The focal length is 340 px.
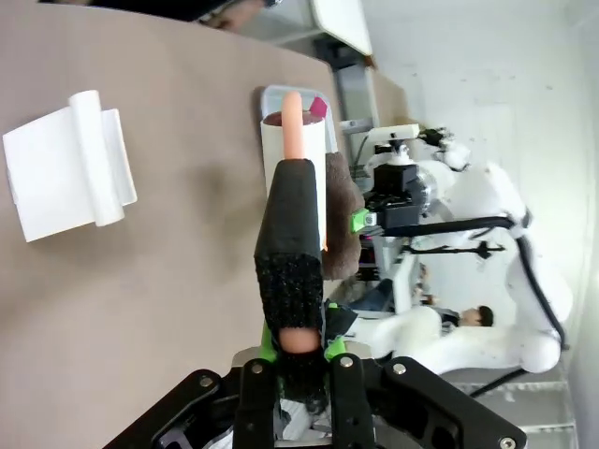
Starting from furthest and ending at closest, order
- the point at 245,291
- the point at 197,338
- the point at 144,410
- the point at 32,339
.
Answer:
the point at 245,291 → the point at 197,338 → the point at 144,410 → the point at 32,339

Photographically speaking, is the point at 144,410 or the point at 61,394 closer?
the point at 61,394

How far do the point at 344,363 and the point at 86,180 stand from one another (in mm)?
237

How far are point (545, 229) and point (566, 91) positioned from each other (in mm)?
1638

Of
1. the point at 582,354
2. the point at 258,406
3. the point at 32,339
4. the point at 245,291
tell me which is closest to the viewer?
the point at 258,406

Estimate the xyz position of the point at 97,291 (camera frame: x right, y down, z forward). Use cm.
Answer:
(-21.8, 5.2, 30.6)

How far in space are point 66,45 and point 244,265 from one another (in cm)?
40.9

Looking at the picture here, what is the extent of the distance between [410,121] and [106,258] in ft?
7.81

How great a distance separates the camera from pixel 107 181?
0.753 feet

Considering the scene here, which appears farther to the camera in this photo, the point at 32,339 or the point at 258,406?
the point at 32,339

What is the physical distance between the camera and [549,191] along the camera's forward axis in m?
3.08

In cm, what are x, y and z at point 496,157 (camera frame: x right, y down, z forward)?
(212.7, -94.0, 328.1)

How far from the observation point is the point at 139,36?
13.29 inches

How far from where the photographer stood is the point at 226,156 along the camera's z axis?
502 millimetres

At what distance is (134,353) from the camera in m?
0.34

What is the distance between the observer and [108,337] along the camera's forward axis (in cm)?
31.3

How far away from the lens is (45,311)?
0.25 meters

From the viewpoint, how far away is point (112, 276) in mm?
325

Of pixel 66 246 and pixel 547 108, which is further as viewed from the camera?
pixel 547 108

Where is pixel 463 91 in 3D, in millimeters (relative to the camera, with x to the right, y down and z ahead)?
(1780, -1699, 3265)

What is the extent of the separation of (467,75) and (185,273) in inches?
154.11

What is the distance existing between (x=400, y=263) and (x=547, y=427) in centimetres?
247.6

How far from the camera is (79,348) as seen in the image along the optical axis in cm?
27.9
